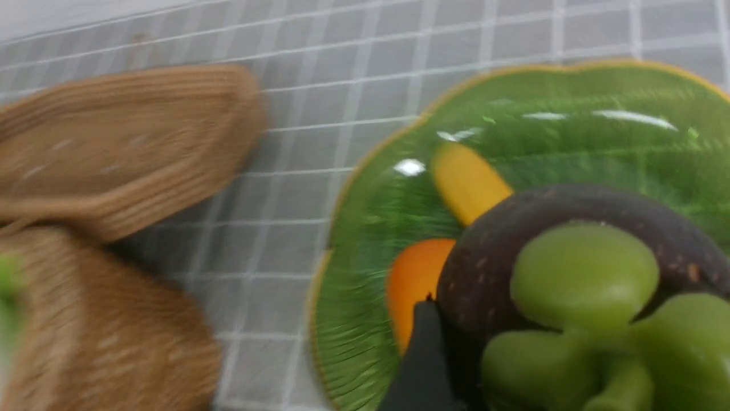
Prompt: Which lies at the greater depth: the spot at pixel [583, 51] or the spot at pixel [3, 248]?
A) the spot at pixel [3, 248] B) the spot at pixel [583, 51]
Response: B

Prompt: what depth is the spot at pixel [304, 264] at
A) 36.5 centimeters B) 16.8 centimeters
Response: A

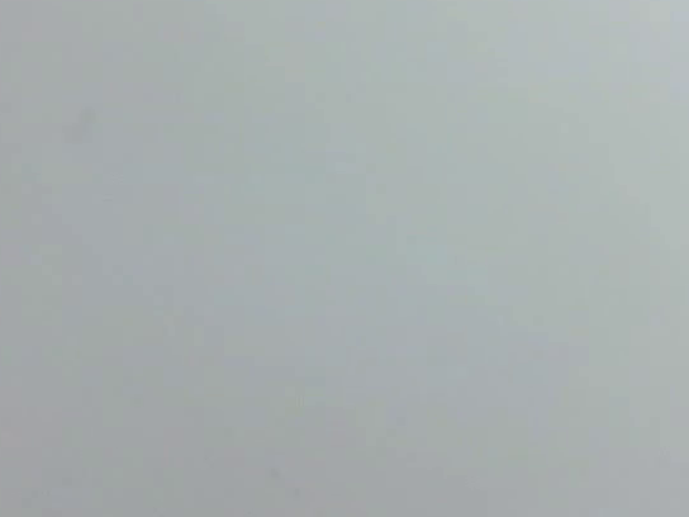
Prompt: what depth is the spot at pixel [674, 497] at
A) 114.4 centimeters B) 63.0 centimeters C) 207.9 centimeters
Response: B

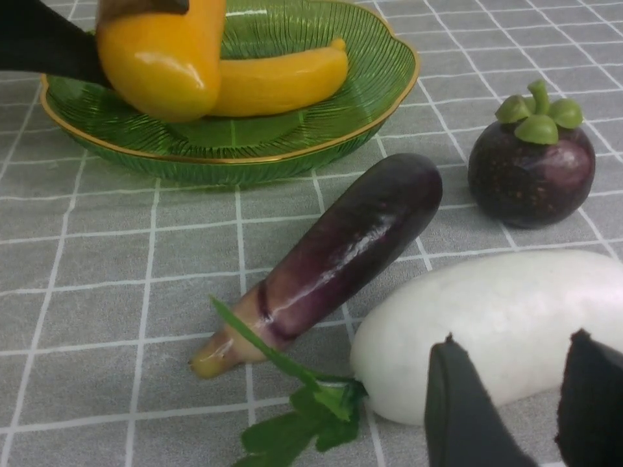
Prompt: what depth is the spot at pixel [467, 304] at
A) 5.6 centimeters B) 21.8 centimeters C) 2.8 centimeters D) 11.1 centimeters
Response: B

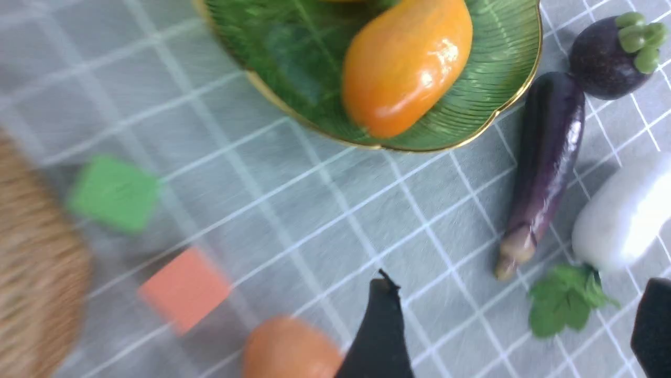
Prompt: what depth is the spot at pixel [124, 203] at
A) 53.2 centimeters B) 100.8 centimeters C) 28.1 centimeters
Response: C

